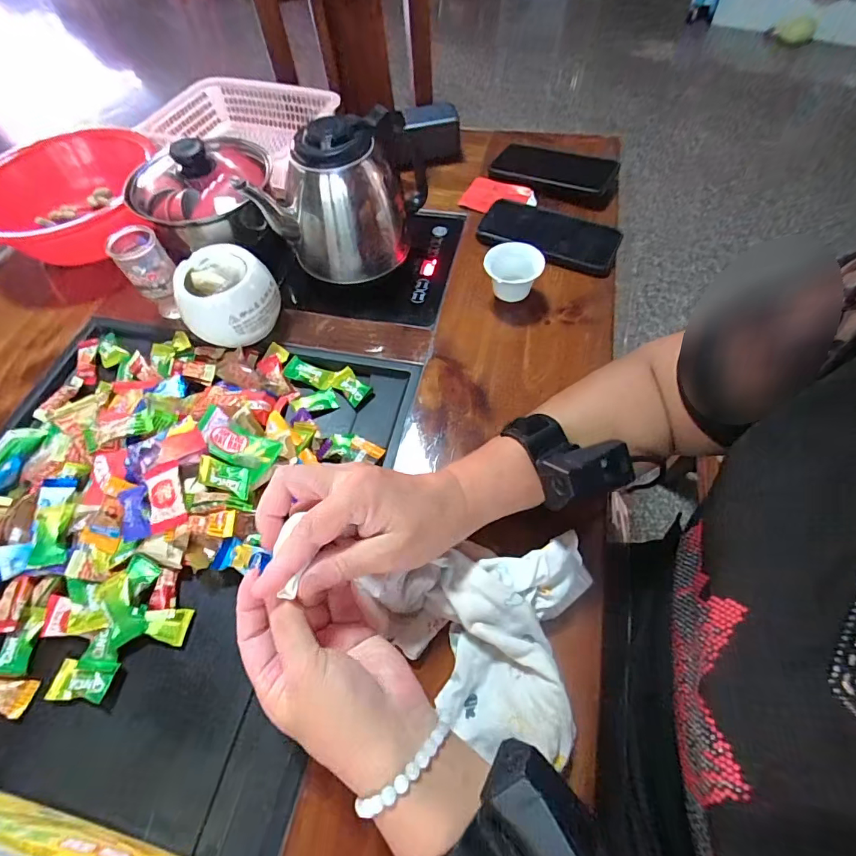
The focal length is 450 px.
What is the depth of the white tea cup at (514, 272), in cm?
49.6
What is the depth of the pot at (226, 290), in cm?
47.5
